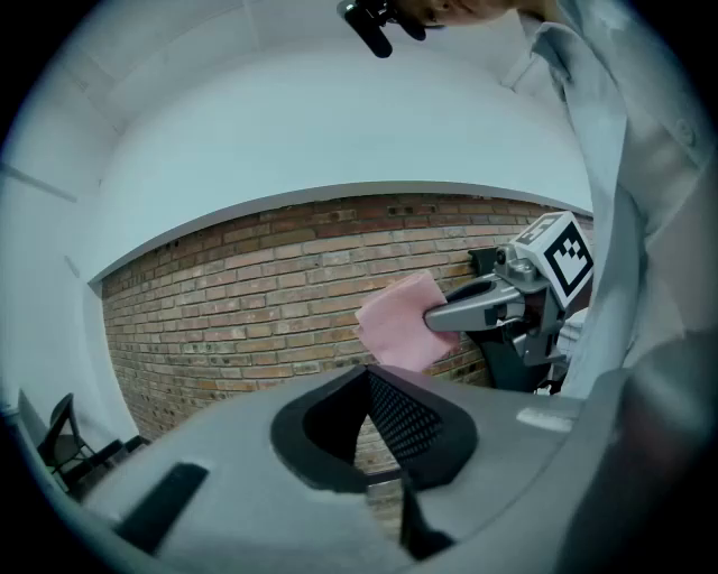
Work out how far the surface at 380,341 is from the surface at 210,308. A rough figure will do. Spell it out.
Eighty centimetres.

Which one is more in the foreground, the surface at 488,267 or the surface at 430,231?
The surface at 488,267.

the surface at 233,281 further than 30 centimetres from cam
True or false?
True.

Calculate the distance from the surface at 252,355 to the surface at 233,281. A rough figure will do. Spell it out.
Thirty-two centimetres.

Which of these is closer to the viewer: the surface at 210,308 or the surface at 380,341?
The surface at 380,341.

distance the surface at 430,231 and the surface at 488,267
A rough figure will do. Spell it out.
Twenty-nine centimetres.

